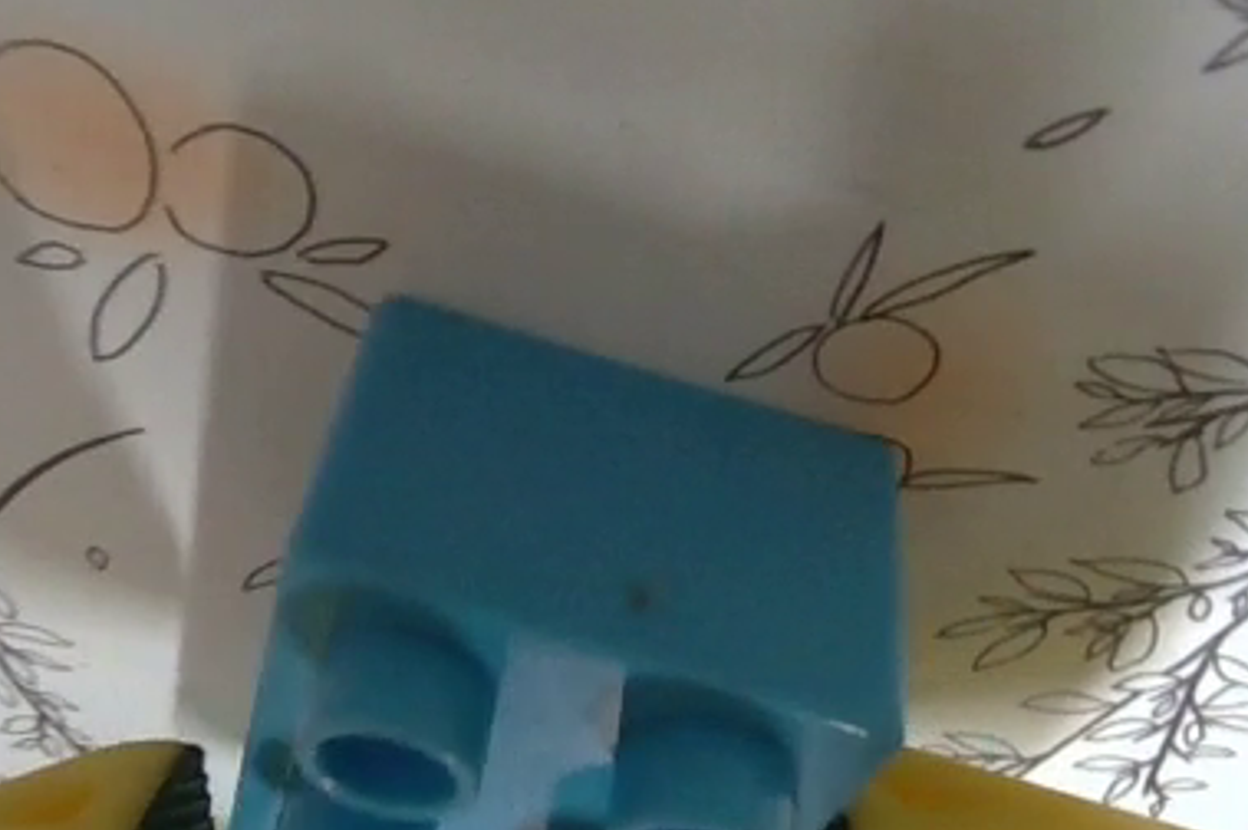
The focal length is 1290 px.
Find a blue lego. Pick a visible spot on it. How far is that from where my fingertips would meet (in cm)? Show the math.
Where the fingertips would meet: at (487, 792), depth ≈ 9.3 cm
Blue lego: at (581, 666), depth ≈ 6.2 cm
Forward = object depth − fingertip depth = 6.2 − 9.3 = -3.1 cm
Right of the fingertips ≈ 0.4 cm
Down from the fingertips ≈ -1.8 cm
Straight-line distance = √(forward² + right² + down²) = √((-3.1)² + 0.4² + (-1.8)²) = 3.6 cm
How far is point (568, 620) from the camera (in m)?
0.062
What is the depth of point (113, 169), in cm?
7.2
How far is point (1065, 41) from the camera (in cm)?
5.6
